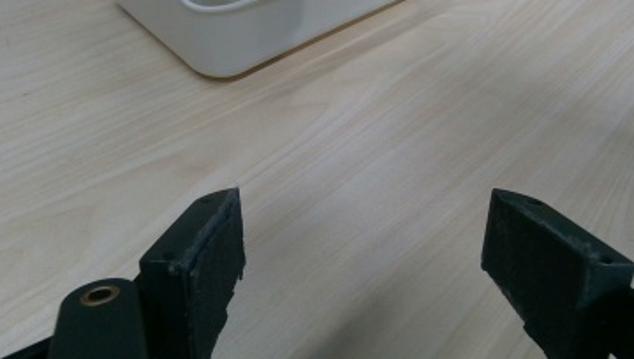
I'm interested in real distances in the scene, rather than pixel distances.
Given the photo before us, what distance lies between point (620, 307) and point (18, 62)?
29.7cm

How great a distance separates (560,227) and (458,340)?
9.5 centimetres

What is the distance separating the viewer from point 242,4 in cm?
19.4

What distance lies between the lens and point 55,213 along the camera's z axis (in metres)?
0.17

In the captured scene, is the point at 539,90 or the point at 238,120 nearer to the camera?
the point at 238,120

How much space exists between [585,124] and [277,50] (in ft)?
0.66

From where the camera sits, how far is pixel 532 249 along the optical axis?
80 mm

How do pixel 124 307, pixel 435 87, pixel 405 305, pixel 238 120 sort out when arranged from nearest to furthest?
1. pixel 124 307
2. pixel 405 305
3. pixel 238 120
4. pixel 435 87

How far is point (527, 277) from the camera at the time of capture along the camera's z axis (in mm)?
81

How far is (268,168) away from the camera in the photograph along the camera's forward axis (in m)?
0.20

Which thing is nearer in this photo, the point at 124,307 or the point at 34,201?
the point at 124,307

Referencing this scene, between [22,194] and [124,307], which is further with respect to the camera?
[22,194]

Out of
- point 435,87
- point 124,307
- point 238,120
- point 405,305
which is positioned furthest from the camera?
point 435,87

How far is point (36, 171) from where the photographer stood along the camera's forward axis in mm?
186

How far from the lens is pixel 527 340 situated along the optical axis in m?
0.15

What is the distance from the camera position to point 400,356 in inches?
5.75

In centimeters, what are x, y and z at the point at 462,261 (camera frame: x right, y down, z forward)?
(6.7, 3.8, 17.3)

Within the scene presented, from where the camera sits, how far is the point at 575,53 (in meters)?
0.28

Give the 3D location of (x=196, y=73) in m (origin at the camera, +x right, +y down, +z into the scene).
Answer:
(-0.073, -0.065, 0.238)

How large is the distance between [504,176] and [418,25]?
0.477 feet

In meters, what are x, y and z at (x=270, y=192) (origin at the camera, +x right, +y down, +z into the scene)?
(-0.023, 0.007, 0.188)

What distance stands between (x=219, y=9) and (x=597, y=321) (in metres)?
0.19
